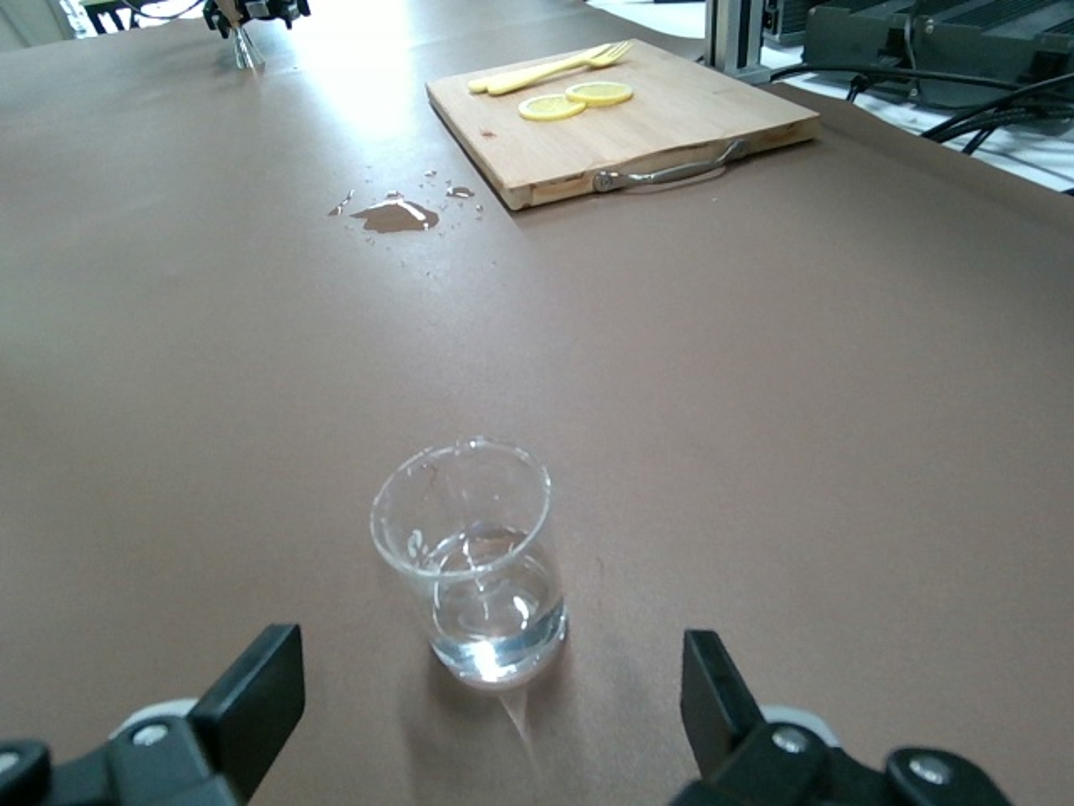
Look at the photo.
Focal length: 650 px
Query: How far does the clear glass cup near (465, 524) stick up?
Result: 4.5 cm
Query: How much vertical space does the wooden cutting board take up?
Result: 1.8 cm
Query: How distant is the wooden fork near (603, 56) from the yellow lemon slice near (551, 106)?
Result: 14.8 cm
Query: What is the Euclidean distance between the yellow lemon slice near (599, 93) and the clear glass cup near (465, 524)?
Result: 45.8 cm
